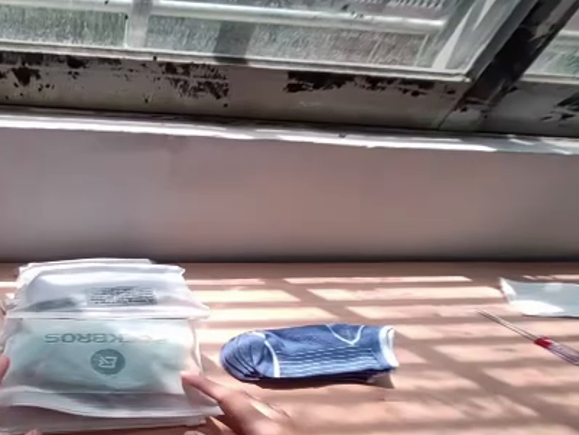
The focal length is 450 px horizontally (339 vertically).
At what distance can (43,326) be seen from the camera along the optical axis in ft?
1.163

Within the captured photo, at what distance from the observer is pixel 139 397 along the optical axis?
0.342m

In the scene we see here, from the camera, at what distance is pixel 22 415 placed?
30.3 centimetres

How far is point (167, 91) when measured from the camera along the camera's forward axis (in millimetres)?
594

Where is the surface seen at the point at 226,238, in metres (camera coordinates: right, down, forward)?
(-0.079, 0.030, 0.670)

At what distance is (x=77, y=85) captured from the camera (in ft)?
1.796

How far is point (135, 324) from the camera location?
0.392 meters

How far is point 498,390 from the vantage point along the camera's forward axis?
570 millimetres

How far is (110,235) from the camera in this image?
59.6 centimetres

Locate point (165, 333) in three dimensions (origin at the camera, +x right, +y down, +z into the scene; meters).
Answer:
(-0.096, 0.127, 0.392)

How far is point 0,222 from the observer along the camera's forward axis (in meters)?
0.521
